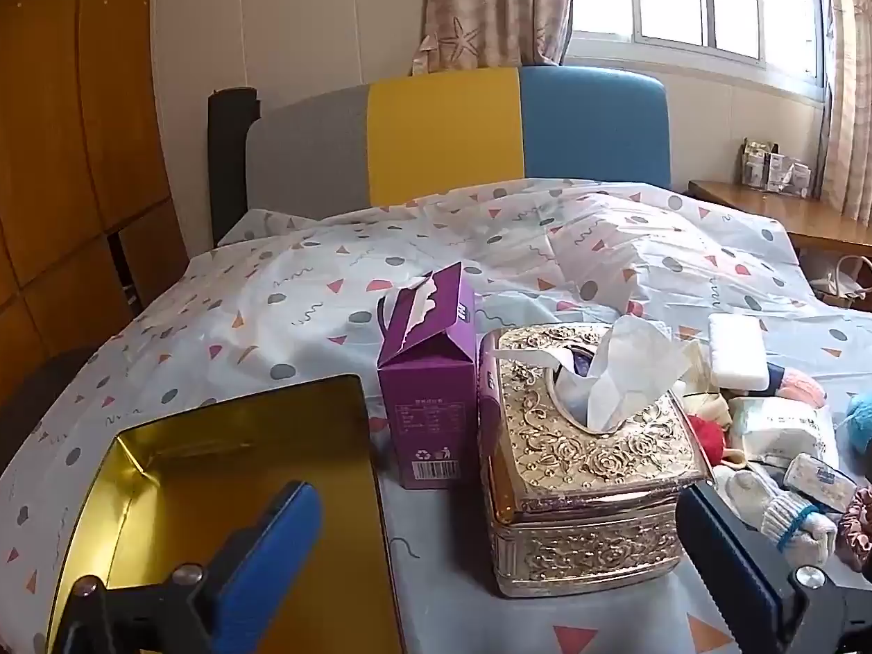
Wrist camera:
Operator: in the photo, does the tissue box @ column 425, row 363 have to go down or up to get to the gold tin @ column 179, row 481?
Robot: down
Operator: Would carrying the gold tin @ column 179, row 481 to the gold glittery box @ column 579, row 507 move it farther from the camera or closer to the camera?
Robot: closer
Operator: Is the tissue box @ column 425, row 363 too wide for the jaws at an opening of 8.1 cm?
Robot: no
